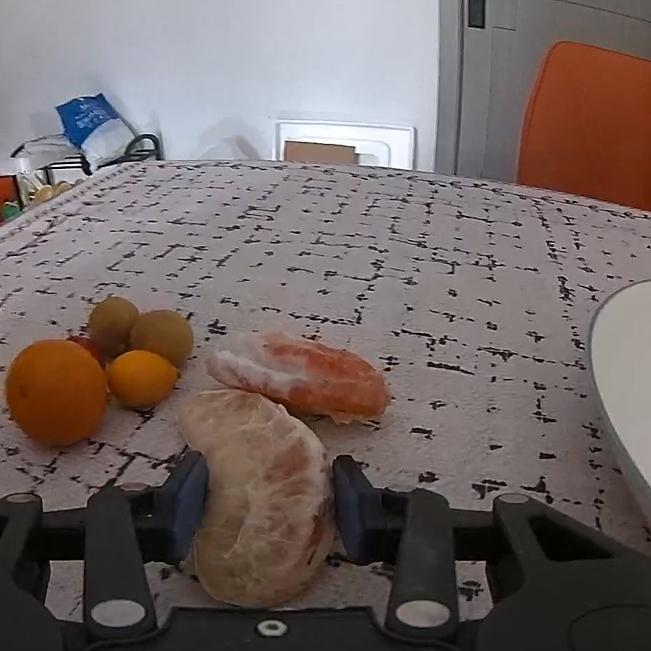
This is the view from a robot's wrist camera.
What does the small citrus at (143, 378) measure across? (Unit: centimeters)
~2.6 cm

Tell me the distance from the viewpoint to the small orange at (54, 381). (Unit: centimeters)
~17.6 cm

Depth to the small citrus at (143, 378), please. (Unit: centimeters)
~20.2 cm

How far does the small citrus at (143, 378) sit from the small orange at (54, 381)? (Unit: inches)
~1.5 in

